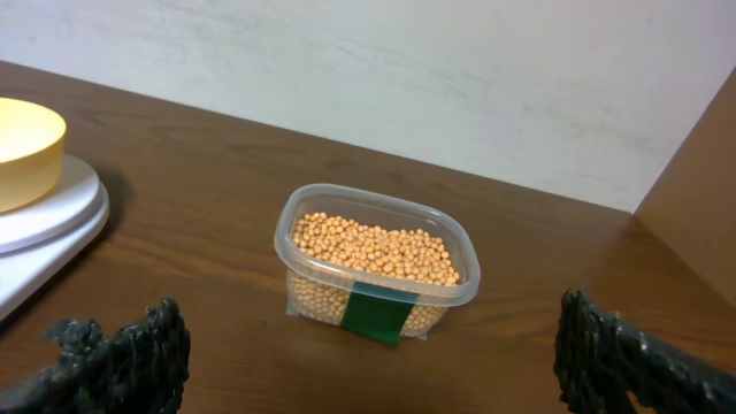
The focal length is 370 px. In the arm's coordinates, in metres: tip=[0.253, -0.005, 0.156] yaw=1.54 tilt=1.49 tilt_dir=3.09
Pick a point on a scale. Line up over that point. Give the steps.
Scale: pixel (50, 182)
Spot straight below the gripper: below the image
Gap right in the image ≈ -0.216 m
Gap up in the image ≈ 0.177 m
Image right, in the arm's axes = (cos(yaw), sin(yaw)) = (cos(1.54), sin(1.54)) = (0.031, 1.000)
Image up, in the arm's axes = (-sin(yaw), cos(yaw)) = (-1.000, 0.031)
Move = gap right × image right + gap up × image up = -0.216 × (0.031, 1.000) + 0.177 × (-1.000, 0.031) = (-0.184, -0.211) m
New position = tip + move = (0.253, -0.005) + (-0.184, -0.211) = (0.069, -0.216) m
Distance to move = √((-0.184)² + (-0.211)²) = 0.280 m
Lined up before moving (within 0.02 m)? 0.280 ≥ 0.02, so no
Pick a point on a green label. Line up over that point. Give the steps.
Green label: pixel (376, 315)
Spot straight below the gripper: below the image
Gap right in the image ≈ 0.038 m
Gap up in the image ≈ 0.136 m
Image right, in the arm's axes = (cos(yaw), sin(yaw)) = (cos(1.54), sin(1.54)) = (0.031, 1.000)
Image up, in the arm's axes = (-sin(yaw), cos(yaw)) = (-1.000, 0.031)
Move = gap right × image right + gap up × image up = 0.038 × (0.031, 1.000) + 0.136 × (-1.000, 0.031) = (-0.135, 0.042) m
New position = tip + move = (0.253, -0.005) + (-0.135, 0.042) = (0.118, 0.037) m
Distance to move = √((-0.135)² + 0.042²) = 0.141 m
Lined up before moving (within 0.02 m)? 0.141 ≥ 0.02, so no
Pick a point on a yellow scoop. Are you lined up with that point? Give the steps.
Yellow scoop: pixel (31, 125)
Spot straight below the gripper: below the image
Gap right in the image ≈ -0.265 m
Gap up in the image ≈ 0.230 m
Image right, in the arm's axes = (cos(yaw), sin(yaw)) = (cos(1.54), sin(1.54)) = (0.031, 1.000)
Image up, in the arm's axes = (-sin(yaw), cos(yaw)) = (-1.000, 0.031)
Move = gap right × image right + gap up × image up = -0.265 × (0.031, 1.000) + 0.230 × (-1.000, 0.031) = (-0.238, -0.258) m
New position = tip + move = (0.253, -0.005) + (-0.238, -0.258) = (0.015, -0.263) m
Distance to move = √((-0.238)² + (-0.258)²) = 0.351 m
Lined up (within 0.02 m)? 0.351 ≥ 0.02, so no
